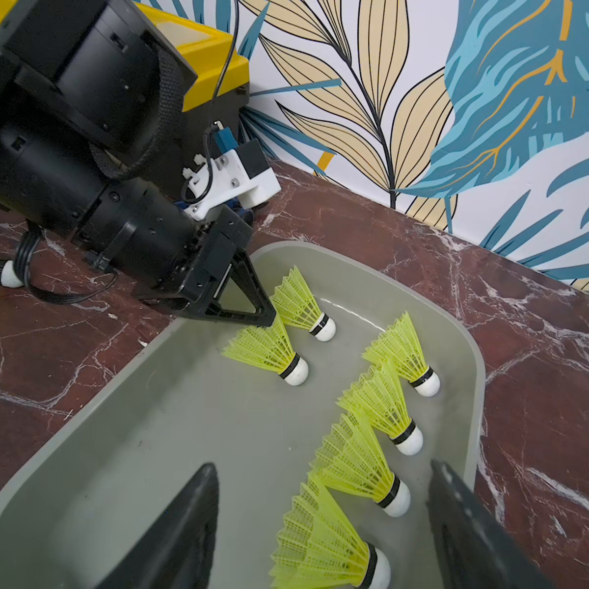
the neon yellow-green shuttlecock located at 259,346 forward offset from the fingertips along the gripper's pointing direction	18.9 cm
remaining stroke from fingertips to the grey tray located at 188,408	15.8 cm
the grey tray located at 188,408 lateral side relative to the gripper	Left
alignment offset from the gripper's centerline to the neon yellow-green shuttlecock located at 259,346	Left: 6.0 cm and down: 9.2 cm
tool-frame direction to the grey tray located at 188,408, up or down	Down
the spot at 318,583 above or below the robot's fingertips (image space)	Below
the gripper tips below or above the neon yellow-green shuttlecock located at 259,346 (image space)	Below
